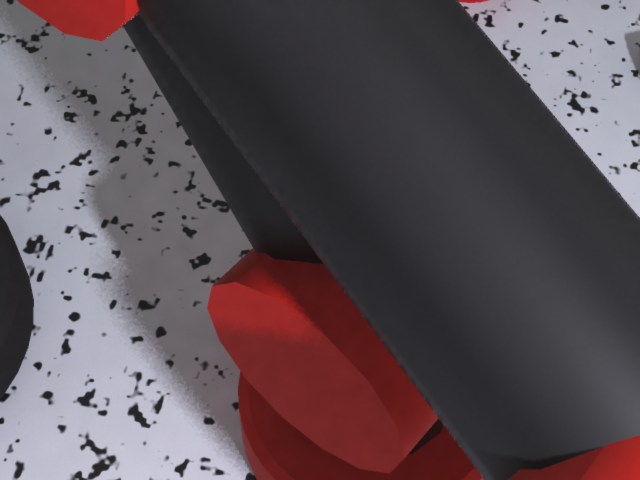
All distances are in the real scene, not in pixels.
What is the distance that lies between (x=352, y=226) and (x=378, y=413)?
105 mm

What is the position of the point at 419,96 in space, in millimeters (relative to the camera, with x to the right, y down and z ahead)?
(21, -30, 224)

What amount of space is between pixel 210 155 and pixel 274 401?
104mm

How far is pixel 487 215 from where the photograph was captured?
8.56 inches

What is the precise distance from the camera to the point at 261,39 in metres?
0.23

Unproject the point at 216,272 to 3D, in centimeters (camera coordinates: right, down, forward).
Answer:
(-4.8, 1.5, 49.3)

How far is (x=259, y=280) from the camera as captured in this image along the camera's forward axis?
0.32 m

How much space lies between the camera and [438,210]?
219 millimetres

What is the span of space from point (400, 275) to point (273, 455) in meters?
0.20

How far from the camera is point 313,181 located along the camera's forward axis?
233 millimetres

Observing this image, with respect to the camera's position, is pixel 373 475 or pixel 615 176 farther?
pixel 615 176

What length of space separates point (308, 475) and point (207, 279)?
4.86 inches

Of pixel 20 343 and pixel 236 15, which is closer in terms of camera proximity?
pixel 236 15

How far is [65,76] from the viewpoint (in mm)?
559

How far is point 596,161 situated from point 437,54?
0.32 meters

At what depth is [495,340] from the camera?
0.22 metres

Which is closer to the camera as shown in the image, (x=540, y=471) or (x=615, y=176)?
(x=540, y=471)

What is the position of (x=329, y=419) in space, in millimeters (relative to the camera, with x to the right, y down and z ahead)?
(3, 59, 349)

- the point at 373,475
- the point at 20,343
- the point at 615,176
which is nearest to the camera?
the point at 373,475

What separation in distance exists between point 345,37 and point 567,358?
82mm

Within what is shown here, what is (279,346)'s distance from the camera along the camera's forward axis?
1.103 feet

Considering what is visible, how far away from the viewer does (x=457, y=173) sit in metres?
0.22

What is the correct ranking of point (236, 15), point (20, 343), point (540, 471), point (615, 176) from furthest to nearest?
point (615, 176) > point (20, 343) > point (236, 15) > point (540, 471)
